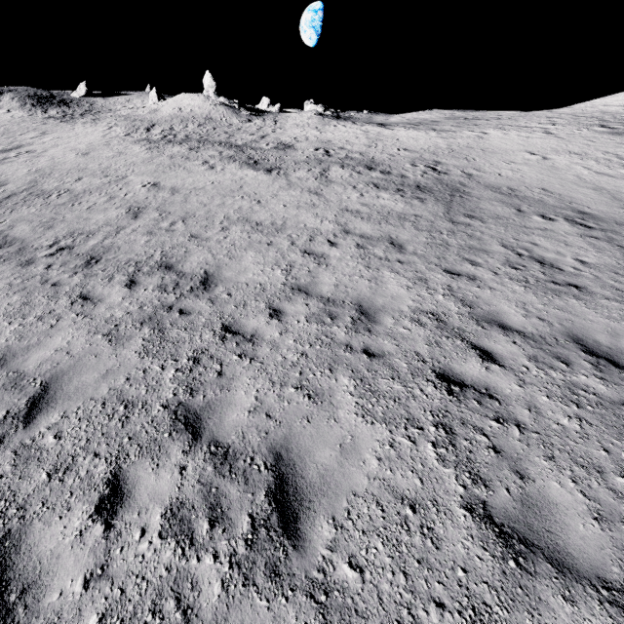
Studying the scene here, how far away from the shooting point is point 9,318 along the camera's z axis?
680 cm

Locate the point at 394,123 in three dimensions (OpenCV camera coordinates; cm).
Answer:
(913, -2090, 3456)

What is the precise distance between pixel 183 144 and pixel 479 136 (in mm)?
23974

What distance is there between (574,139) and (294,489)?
31.2 meters

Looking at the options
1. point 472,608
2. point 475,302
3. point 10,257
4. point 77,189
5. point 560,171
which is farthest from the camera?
point 560,171

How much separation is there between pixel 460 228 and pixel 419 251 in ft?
8.58

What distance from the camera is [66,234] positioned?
36.9ft

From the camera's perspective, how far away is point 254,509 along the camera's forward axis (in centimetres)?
339

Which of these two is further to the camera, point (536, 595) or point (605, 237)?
point (605, 237)

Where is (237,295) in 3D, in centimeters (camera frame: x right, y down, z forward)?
(-178, -38, 743)

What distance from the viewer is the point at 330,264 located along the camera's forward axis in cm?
873

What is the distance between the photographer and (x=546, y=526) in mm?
3191

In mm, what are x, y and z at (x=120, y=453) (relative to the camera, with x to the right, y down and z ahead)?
(-2450, 1814, 3990)

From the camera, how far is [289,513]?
3.35m

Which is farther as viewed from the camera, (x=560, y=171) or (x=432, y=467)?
(x=560, y=171)

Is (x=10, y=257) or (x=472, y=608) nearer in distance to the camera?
(x=472, y=608)

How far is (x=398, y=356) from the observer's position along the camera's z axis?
5484 mm

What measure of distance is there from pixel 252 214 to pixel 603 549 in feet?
40.6

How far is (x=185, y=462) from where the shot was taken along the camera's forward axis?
3.88 m

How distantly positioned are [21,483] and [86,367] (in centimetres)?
205

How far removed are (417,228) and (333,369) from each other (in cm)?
764

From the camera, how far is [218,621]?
8.67 feet

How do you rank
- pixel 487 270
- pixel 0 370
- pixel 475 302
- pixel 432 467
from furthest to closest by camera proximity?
1. pixel 487 270
2. pixel 475 302
3. pixel 0 370
4. pixel 432 467
